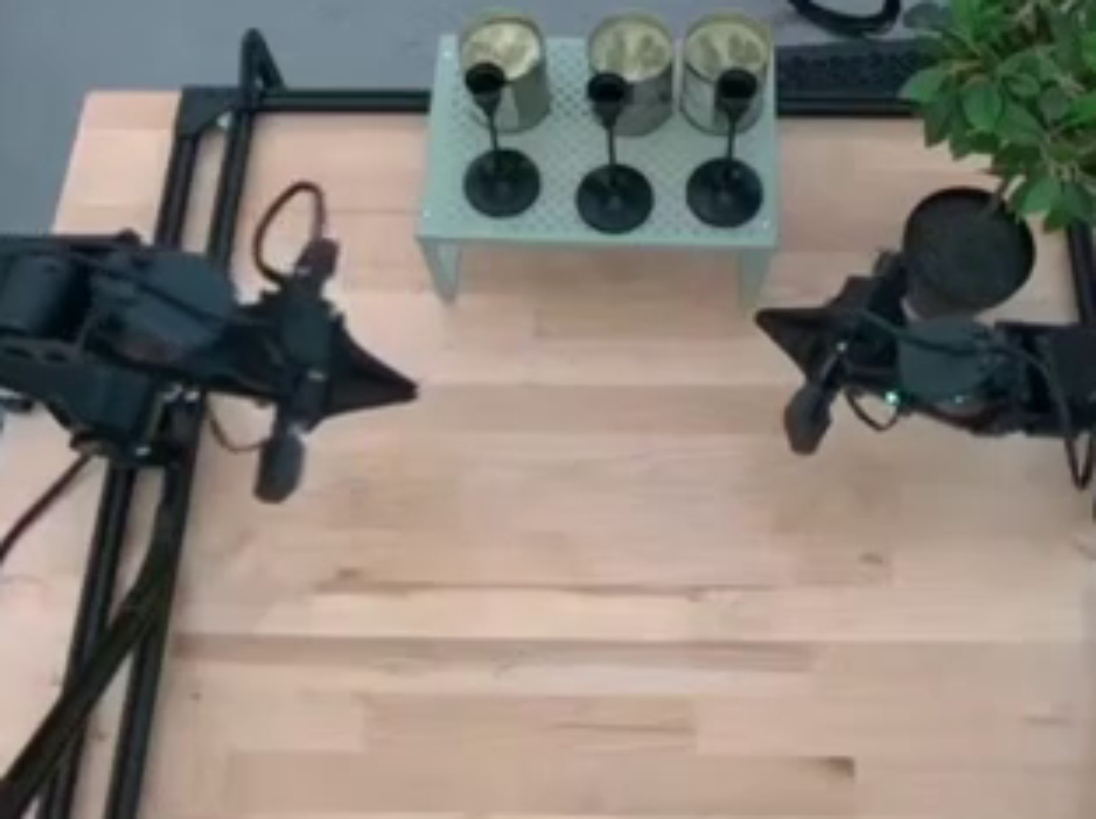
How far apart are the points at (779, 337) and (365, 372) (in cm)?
33.0
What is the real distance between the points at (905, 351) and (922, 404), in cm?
4.1
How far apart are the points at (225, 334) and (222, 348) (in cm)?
1.0
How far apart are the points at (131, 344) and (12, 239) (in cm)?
11.4
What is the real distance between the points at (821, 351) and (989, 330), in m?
0.150
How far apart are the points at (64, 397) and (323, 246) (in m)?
0.284
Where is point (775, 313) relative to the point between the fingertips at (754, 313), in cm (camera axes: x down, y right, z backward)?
-0.1, 1.6, 1.4
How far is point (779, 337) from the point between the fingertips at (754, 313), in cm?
3.3
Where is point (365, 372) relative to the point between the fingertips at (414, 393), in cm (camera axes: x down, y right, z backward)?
-1.7, -3.2, 1.6
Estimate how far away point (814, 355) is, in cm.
87.6
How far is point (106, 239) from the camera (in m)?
0.697
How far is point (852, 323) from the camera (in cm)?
81.0
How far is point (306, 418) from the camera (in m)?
0.752
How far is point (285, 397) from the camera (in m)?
0.749
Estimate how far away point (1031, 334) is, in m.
0.828
